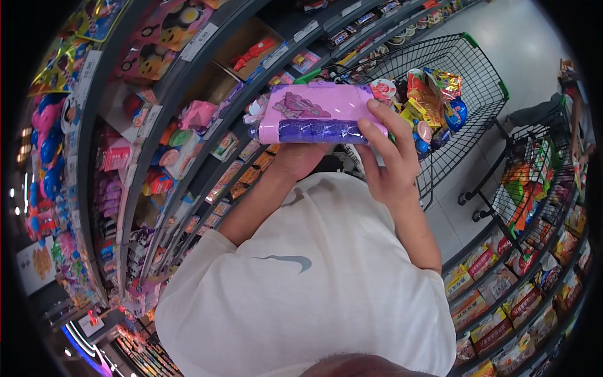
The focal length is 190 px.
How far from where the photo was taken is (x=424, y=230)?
295 millimetres

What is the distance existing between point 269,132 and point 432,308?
1.009ft

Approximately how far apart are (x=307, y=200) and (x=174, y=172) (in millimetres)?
632

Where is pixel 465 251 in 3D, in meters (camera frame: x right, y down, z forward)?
(1.267, 0.440, 1.079)

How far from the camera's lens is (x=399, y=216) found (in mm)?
288

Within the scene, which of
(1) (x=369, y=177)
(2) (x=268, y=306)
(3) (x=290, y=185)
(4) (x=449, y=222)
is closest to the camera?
(2) (x=268, y=306)

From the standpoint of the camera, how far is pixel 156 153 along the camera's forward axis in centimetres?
55.8

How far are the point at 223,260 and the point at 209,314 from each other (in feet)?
0.245

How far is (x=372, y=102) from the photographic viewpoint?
17.9cm

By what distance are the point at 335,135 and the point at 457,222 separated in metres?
1.477

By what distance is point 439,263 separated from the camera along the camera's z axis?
30.8 cm

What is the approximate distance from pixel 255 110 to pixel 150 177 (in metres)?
0.681

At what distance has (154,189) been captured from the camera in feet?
2.046

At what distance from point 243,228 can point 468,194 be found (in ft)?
4.576

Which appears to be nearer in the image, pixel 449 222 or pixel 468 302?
pixel 468 302

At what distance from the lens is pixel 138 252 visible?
2.848 feet

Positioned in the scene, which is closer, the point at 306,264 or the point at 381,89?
the point at 306,264

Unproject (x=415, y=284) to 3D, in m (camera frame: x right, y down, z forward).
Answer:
(0.151, 0.123, 0.212)

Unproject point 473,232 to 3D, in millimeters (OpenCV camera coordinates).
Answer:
(1330, 293, 1065)

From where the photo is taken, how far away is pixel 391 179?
0.202 metres

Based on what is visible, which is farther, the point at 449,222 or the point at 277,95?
the point at 449,222

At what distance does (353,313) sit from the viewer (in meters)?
0.162

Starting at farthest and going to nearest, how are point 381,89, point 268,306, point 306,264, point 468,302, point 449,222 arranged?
1. point 449,222
2. point 468,302
3. point 381,89
4. point 306,264
5. point 268,306
